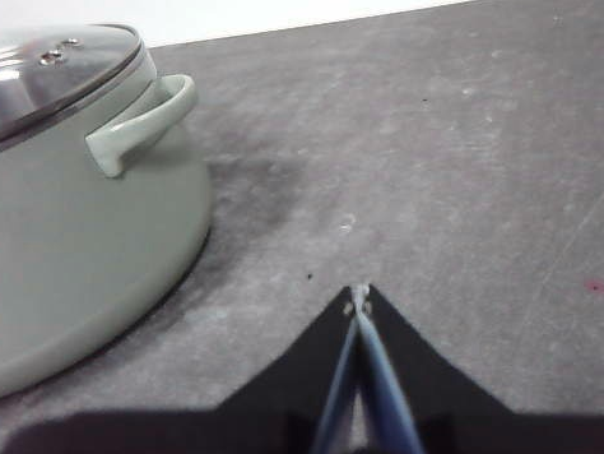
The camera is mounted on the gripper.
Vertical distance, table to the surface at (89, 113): 5.1 inches
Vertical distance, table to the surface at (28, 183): 4.6 inches
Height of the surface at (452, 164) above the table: 0.0 inches
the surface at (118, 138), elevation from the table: 4.6 inches
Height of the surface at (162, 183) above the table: 3.0 inches
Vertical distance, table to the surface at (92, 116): 5.0 inches
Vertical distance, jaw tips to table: 5.0 inches
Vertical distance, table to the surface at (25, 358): 1.5 inches
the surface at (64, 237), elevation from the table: 3.3 inches
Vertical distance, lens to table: 8.6 inches
